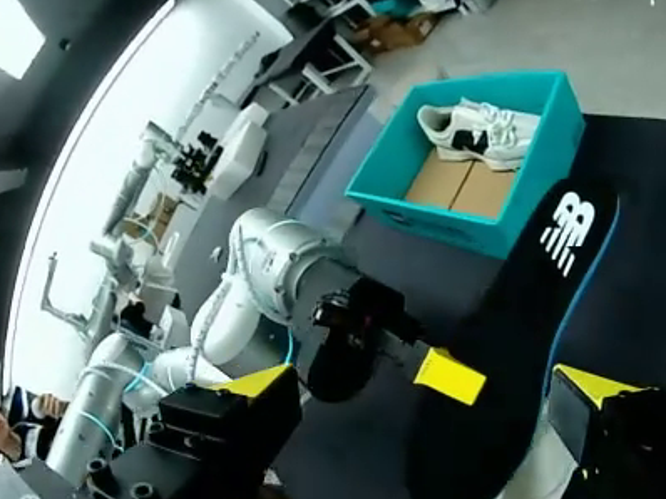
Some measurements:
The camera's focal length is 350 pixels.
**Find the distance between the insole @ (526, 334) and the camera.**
18 cm

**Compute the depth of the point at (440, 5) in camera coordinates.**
274 cm

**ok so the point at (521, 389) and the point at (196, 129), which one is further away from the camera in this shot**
The point at (196, 129)

